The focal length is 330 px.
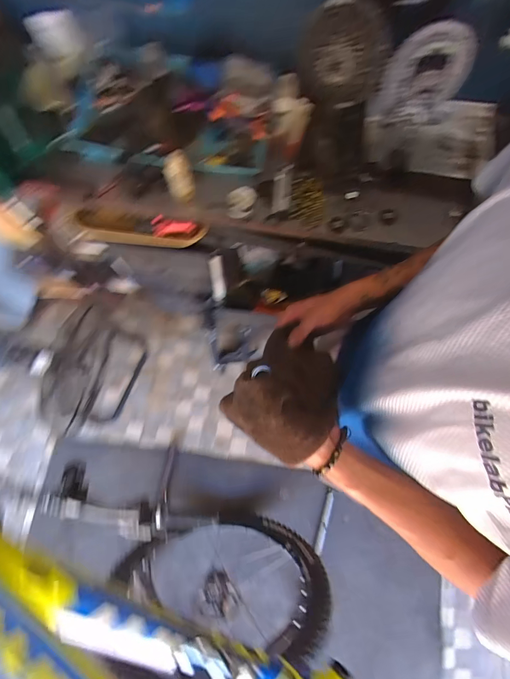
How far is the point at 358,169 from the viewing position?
775 millimetres

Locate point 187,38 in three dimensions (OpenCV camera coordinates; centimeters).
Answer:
(-15.8, -71.1, 77.0)

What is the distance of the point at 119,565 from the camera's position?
109.6 cm

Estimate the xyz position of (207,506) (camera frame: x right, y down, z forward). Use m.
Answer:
(-0.195, 0.680, 1.328)

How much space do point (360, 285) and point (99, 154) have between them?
2.181 ft

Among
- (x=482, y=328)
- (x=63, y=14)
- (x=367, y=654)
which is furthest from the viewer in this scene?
(x=367, y=654)

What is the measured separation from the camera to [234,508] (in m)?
1.348

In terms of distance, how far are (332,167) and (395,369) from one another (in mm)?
604

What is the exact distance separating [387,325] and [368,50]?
0.623 m

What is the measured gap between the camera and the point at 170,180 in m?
0.682

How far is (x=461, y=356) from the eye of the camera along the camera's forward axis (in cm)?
28.1

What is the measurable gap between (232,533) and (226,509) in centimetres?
9.3

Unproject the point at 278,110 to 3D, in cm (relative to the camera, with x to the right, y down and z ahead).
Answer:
(5.7, -55.2, 78.7)

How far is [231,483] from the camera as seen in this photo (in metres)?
1.407

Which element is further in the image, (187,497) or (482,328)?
(187,497)

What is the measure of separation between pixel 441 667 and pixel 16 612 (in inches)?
68.65

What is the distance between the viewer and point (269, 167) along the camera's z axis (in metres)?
0.748

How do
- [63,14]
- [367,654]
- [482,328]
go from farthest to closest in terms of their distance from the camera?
[367,654], [63,14], [482,328]

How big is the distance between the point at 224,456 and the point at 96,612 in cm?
105.8

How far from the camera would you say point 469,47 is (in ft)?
2.196

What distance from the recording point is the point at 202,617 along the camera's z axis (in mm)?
998

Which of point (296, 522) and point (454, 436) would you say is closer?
point (454, 436)
